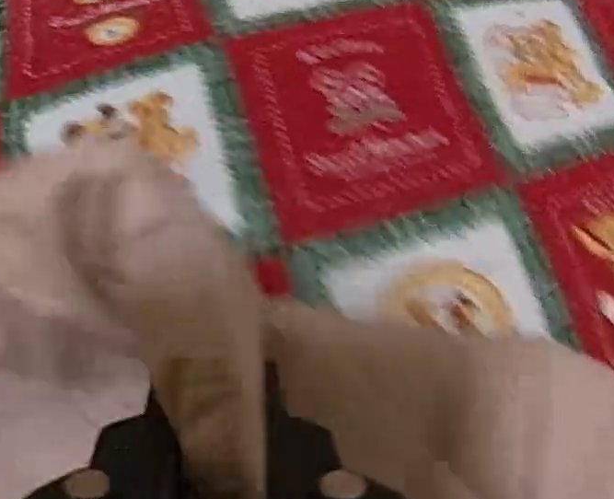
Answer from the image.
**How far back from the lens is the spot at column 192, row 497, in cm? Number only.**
9.1

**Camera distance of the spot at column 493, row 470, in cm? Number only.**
14.7

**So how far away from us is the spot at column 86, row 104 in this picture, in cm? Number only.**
21.0

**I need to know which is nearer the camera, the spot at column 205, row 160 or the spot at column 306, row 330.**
spot at column 306, row 330

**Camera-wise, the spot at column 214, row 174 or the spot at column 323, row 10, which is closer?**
spot at column 214, row 174

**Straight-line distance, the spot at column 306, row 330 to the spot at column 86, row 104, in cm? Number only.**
13.1

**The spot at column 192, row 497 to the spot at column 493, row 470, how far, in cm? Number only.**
9.5

